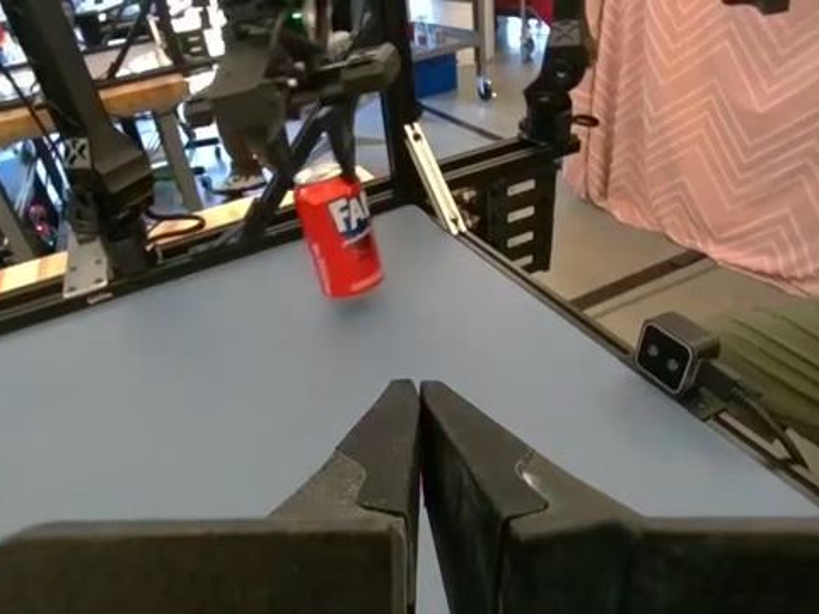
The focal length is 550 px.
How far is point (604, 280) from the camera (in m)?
2.281
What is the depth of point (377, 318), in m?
0.557
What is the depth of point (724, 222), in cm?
228.2
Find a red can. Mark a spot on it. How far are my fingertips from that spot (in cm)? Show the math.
Where the fingertips would meet: at (416, 410), depth ≈ 11.0 cm
Red can: at (331, 203), depth ≈ 48.7 cm
Forward = object depth - fingertip depth = 48.7 - 11.0 = 37.7 cm
Right of the fingertips ≈ -3.9 cm
Down from the fingertips ≈ -11.6 cm
Total distance = √(forward² + right² + down²) = √(37.7² + (-3.9)² + (-11.6)²) = 39.6 cm
